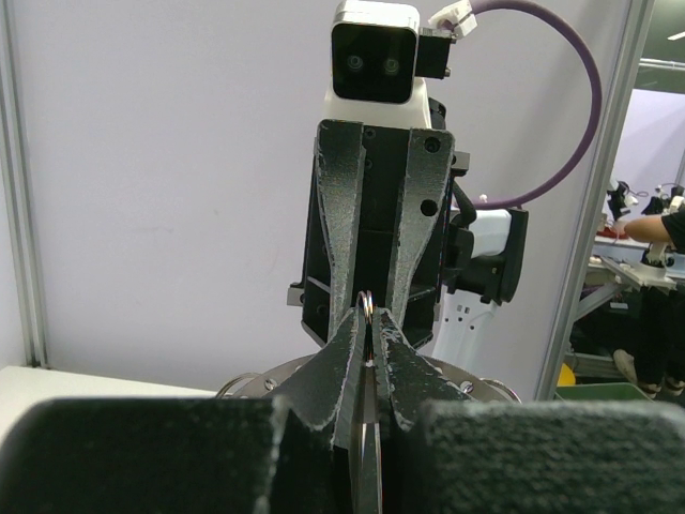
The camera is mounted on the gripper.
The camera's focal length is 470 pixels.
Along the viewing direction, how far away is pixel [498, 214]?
550 mm
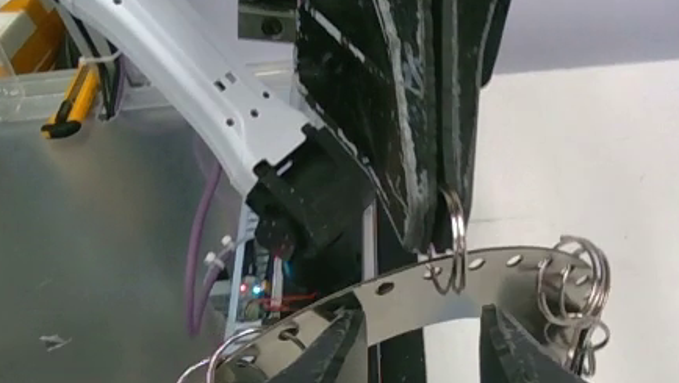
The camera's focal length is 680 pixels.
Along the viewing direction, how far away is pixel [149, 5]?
489 mm
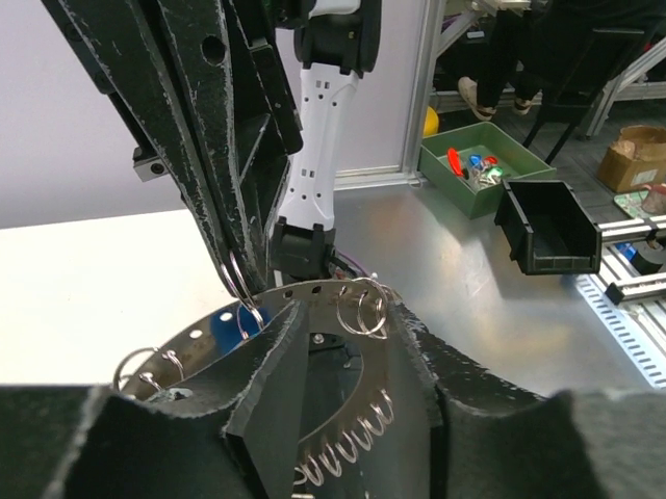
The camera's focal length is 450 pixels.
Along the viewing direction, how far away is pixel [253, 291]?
160 mm
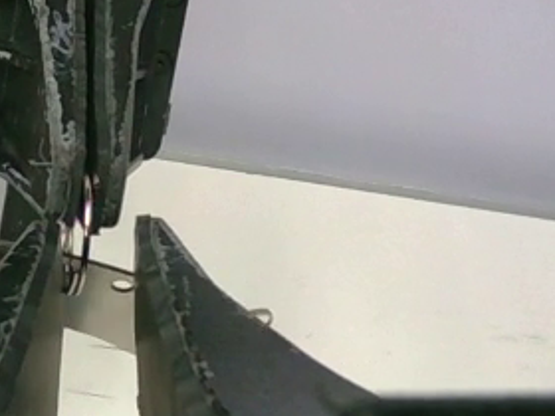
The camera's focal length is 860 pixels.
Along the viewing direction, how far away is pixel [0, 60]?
196 mm
